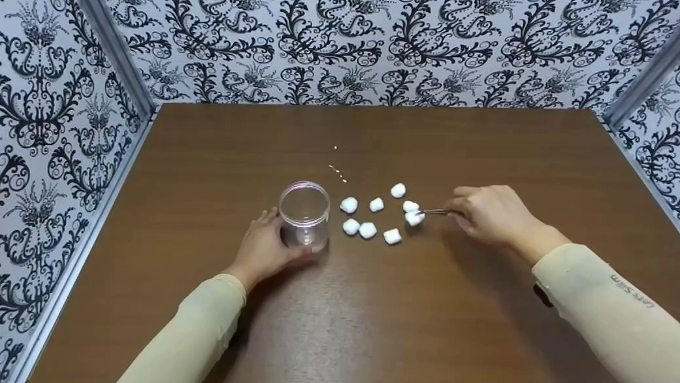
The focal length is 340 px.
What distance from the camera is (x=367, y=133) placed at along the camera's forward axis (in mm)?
844

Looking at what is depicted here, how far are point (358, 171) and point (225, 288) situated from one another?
1.284 feet

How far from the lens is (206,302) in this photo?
44.0 centimetres

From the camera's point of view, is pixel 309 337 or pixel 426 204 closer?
pixel 309 337

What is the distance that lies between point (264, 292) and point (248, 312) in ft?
0.132

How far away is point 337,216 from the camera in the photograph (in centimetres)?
66.5

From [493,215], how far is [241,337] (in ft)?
1.385

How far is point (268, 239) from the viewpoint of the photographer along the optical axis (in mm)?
550

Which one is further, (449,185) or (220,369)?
(449,185)

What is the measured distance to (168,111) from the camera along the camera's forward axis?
2.785 feet

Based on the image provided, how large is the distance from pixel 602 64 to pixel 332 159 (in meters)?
0.639

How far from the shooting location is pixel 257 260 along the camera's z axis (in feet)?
1.700

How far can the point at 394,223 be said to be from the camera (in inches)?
26.03

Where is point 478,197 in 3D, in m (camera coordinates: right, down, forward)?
(0.206, 0.009, 0.524)

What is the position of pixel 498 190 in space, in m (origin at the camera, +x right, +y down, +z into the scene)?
(0.239, -0.002, 0.534)

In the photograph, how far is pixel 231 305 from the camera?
45.7 cm

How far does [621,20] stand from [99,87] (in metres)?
1.088

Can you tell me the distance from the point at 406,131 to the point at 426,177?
0.153m

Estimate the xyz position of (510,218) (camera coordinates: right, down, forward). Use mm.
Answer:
(242, 37, 505)

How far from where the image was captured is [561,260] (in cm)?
44.6
